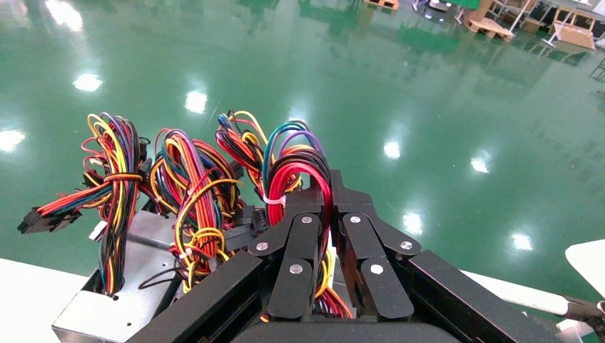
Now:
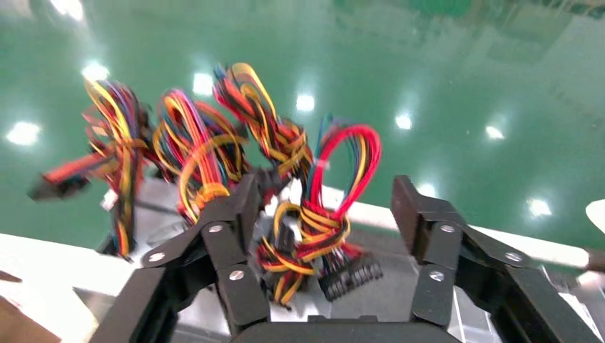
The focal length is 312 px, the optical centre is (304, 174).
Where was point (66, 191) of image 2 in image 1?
[58, 225]
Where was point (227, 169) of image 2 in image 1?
[221, 208]
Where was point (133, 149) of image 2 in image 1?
[129, 183]
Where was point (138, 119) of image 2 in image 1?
[135, 152]
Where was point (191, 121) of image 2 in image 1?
[190, 162]
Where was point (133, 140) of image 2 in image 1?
[130, 175]
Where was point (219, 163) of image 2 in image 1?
[214, 203]
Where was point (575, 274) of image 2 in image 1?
[555, 321]
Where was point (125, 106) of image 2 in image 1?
[125, 140]
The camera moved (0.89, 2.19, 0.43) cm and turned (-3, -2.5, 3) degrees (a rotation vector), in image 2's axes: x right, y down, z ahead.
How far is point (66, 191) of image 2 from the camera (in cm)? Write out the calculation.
In image 1: (58, 225)
Lens distortion: small
Corrected for the turn = (58, 225) rotated by (3, 2.5, -3) degrees = (84, 219)
Disparity in y = 219 - 191 = 28 px
Pixels from centre = 219 - 174 = 45 px
Depth = (focal length · move down - pixels from centre · move ahead) / disparity = (312 · 2.19 - 45 · 0.43) / 28 = (683.28 - 19.35) / 28 = 663.93 / 28 = 23.7 cm
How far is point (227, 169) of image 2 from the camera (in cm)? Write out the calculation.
In image 1: (221, 208)
Lens distortion: small
Corrected for the turn = (221, 208) rotated by (3, 2.5, -3) degrees = (237, 195)
Disparity in y = 195 - 169 = 26 px
Pixels from centre = 195 - 174 = 21 px
Depth = (focal length · move down - pixels from centre · move ahead) / disparity = (312 · 2.19 - 21 · 0.43) / 26 = (683.28 - 9.03) / 26 = 674.25 / 26 = 25.9 cm
